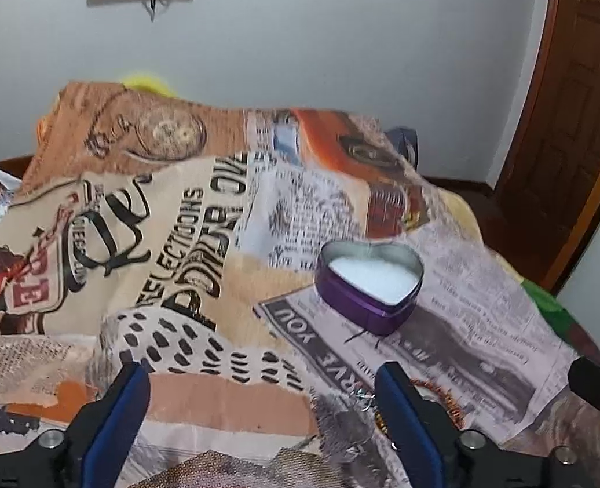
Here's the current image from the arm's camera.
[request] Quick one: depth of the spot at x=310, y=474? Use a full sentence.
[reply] From the lens, the spot at x=310, y=474 is about 5.9 inches away.
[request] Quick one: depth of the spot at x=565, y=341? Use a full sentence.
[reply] From the lens, the spot at x=565, y=341 is about 11.9 inches away.
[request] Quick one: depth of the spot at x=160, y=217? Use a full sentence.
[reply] From the lens, the spot at x=160, y=217 is about 14.2 inches away.
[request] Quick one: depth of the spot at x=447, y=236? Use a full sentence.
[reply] From the lens, the spot at x=447, y=236 is about 17.2 inches away.
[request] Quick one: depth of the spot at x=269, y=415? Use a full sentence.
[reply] From the lens, the spot at x=269, y=415 is about 6.9 inches away.
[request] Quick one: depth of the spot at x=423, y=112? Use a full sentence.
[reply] From the lens, the spot at x=423, y=112 is about 67.2 inches away.
